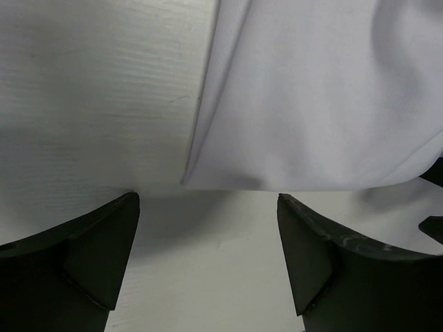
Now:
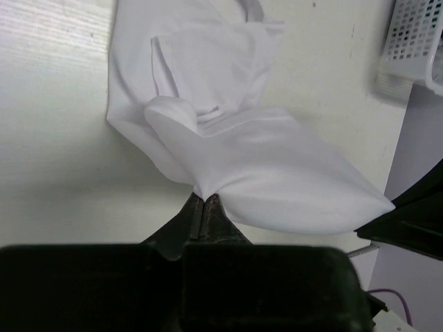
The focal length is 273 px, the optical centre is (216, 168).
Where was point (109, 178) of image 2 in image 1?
[181, 237]
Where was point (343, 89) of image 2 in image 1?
out of view
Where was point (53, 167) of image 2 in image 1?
hidden
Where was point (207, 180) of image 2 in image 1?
moved
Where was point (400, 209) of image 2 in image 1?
moved
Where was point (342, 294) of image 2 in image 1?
on the gripper
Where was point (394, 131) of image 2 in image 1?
out of view
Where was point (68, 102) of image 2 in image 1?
[119, 121]
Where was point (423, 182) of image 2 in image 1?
moved
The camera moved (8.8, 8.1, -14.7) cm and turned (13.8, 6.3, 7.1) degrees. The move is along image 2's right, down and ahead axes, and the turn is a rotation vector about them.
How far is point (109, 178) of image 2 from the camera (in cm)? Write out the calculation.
Match in image 1: (181, 237)
Lens distortion: small
Without the rotation = (181, 237) rotated by (-13.8, -6.3, -7.1) degrees = (159, 322)
Parallax in y = 322 - 178 = 144 px
Pixels from centre = 322 - 168 = 154 px
Depth = (focal length * move down - pixels from centre * move ahead) / parallax = (273 * 8.1 - 154 * (-14.7)) / 144 = (2211.3 - (-2263.8)) / 144 = 4475.1 / 144 = 31.1 cm
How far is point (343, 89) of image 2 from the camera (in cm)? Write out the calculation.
Match in image 1: out of view, so can't triangulate
Estimated depth: about 49.5 cm
